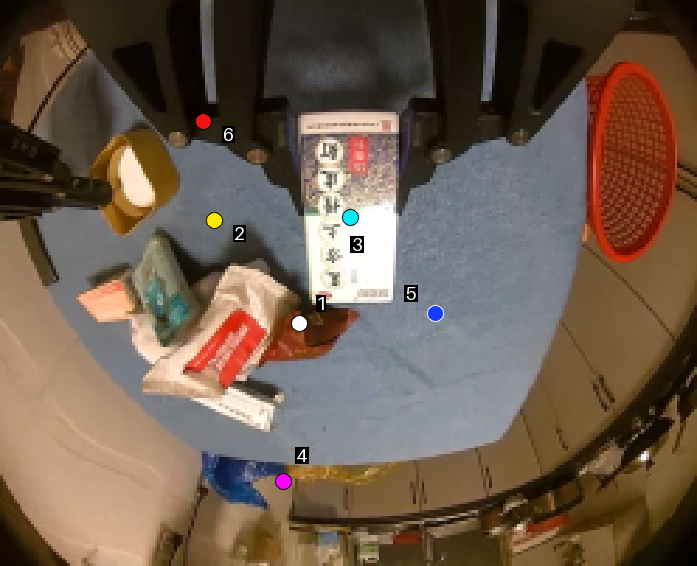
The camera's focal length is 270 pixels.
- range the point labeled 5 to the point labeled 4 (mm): 1466
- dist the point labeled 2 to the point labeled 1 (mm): 95
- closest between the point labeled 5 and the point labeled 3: point labeled 3
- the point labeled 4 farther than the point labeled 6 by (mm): 1044
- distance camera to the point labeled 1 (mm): 170
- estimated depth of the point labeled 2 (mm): 172
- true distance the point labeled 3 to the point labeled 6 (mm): 62
